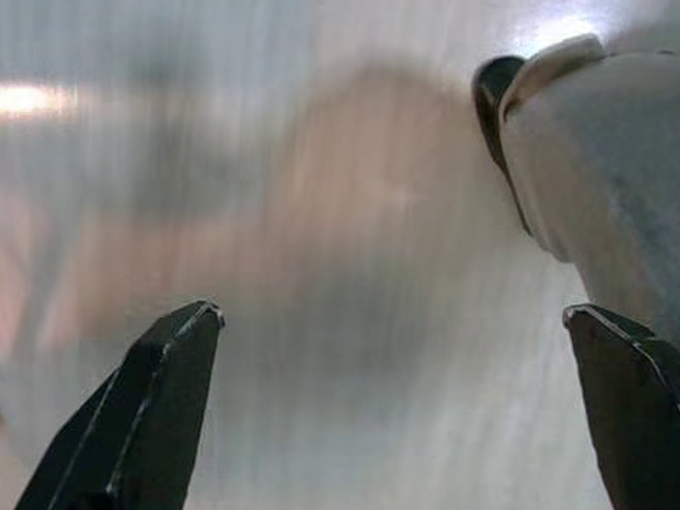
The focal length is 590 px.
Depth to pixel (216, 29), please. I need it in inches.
23.0 in.
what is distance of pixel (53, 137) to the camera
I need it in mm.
649 mm.
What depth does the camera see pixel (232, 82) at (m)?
0.601 m.
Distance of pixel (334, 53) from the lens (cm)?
57.3 cm.
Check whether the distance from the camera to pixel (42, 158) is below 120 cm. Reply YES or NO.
YES.
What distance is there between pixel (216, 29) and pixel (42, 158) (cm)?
25.4 cm.
